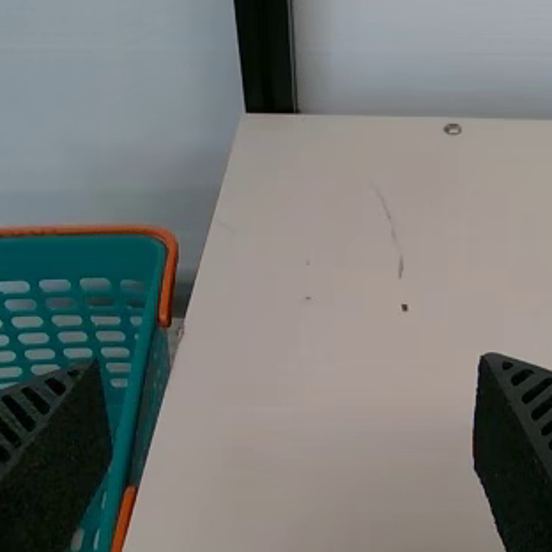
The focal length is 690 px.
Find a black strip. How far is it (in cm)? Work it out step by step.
Location: (257, 64)
Endpoints: (237, 34), (290, 32)
Size in the image = sqrt((290 - 237)^2 + (34 - 32)^2) = 53 px
True size ≈ 3.9 cm
Depth = focal length * true size / size in the image = 690 * 3.9 / 53 = 50.8 cm
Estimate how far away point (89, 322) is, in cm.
59.2
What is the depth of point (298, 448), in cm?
34.2
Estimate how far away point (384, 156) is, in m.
0.513
